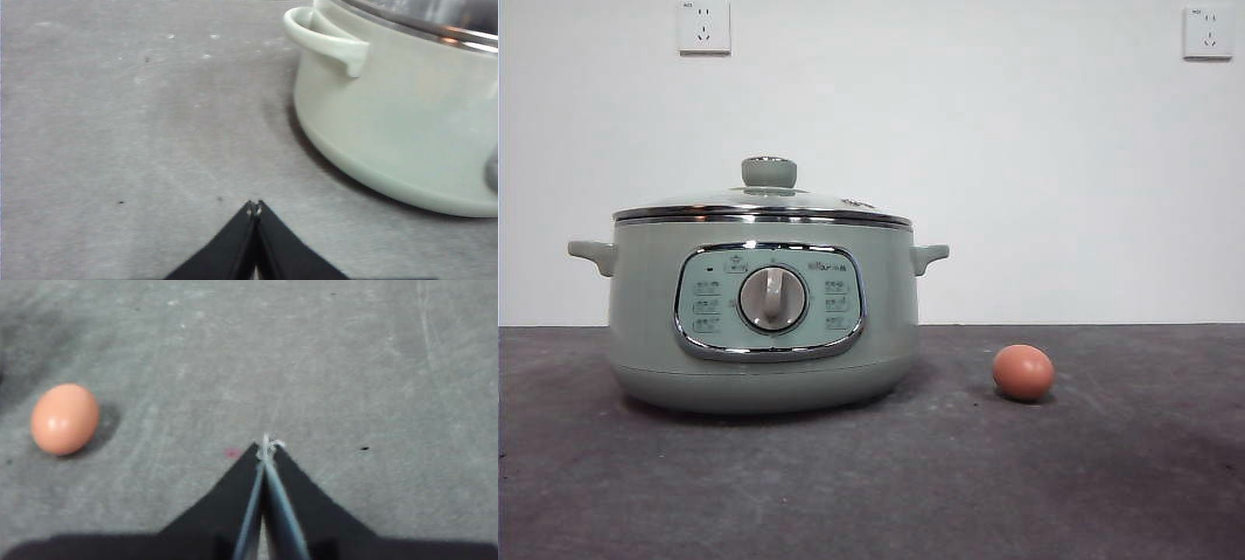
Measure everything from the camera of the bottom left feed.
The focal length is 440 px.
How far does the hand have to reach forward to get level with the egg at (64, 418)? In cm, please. about 14.4 cm
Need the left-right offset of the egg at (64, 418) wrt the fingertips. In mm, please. left by 135 mm
